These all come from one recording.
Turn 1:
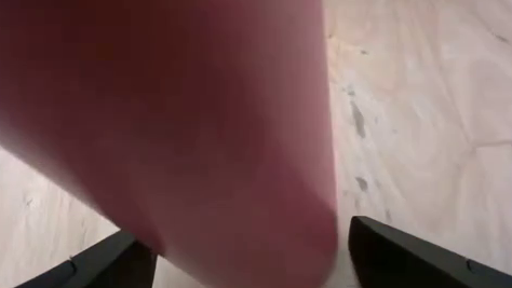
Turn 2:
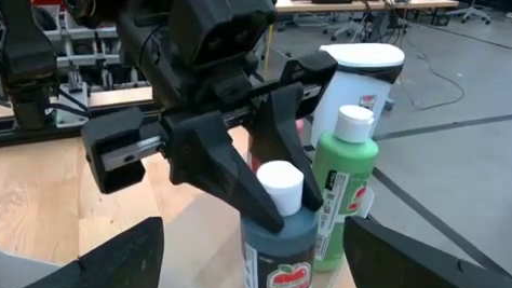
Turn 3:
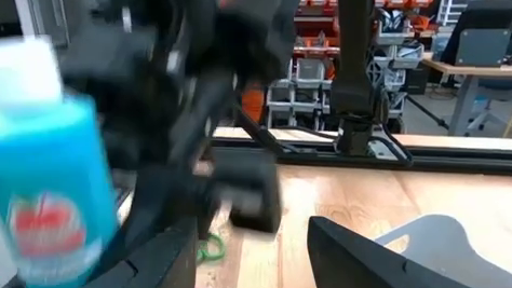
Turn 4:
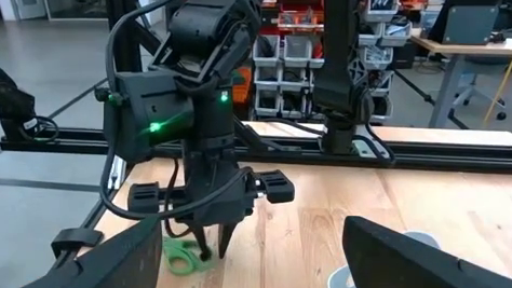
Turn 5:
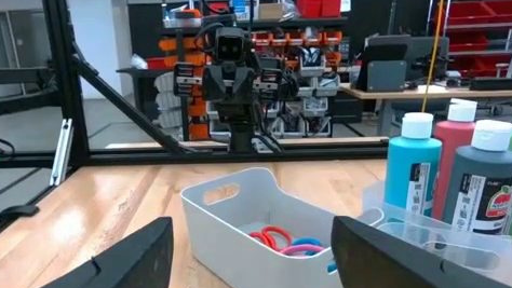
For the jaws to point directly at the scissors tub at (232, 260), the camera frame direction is down.
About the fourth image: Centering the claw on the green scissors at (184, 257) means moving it 5.2 cm left and 18.8 cm down.
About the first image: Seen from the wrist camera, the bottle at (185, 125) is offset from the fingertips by 1.5 cm left.
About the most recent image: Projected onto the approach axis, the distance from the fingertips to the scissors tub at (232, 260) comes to 19.5 cm.
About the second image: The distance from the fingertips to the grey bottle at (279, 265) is 10.9 cm.
